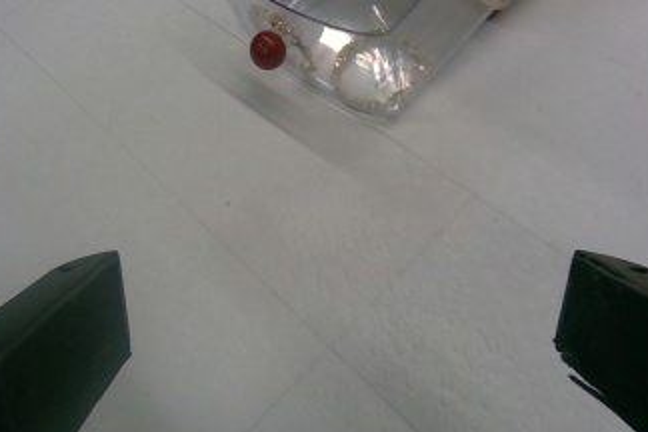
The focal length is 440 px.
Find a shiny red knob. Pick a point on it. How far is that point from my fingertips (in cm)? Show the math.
Where the fingertips would meet: pixel (335, 264), depth ≈ 11.2 cm
Shiny red knob: pixel (269, 49), depth ≈ 19.8 cm
Forward = object depth - fingertip depth = 19.8 - 11.2 = 8.6 cm
Right of the fingertips ≈ -2.4 cm
Down from the fingertips ≈ -9.3 cm
Straight-line distance = √(forward² + right² + down²) = √(8.6² + (-2.4)² + (-9.3)²) = 12.9 cm
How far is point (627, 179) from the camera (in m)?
0.18
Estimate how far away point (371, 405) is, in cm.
15.7
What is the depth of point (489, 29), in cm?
23.3
